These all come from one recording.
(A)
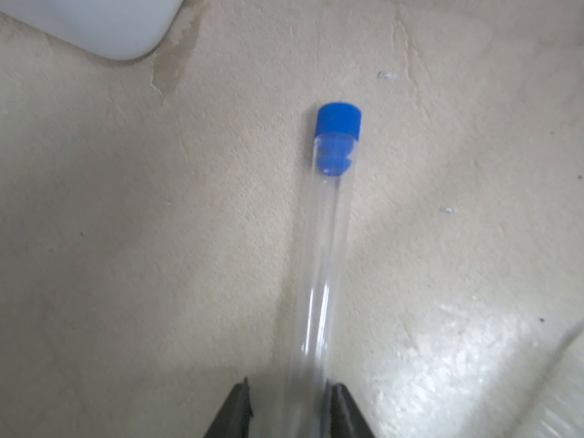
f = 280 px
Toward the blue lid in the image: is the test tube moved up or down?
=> up
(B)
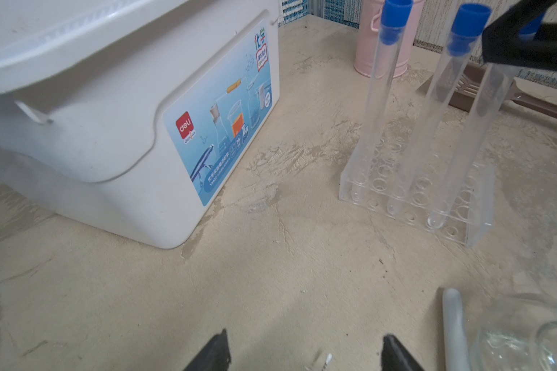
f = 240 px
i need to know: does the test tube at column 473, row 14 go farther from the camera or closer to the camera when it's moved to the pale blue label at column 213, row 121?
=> farther
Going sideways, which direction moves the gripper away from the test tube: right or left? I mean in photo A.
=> left
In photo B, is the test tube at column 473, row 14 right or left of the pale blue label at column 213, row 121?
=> right
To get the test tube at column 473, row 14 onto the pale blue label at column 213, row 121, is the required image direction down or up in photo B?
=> down
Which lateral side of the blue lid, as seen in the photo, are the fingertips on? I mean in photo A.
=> left
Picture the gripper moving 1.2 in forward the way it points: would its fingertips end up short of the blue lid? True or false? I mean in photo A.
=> true
